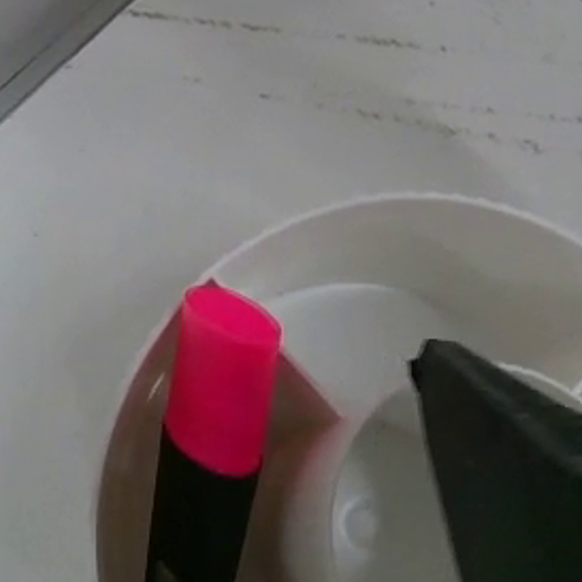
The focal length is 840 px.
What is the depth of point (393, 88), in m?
0.31
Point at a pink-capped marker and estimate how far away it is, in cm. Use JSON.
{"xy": [227, 354], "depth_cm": 16.8}
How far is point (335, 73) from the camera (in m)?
0.31
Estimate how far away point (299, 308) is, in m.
0.26
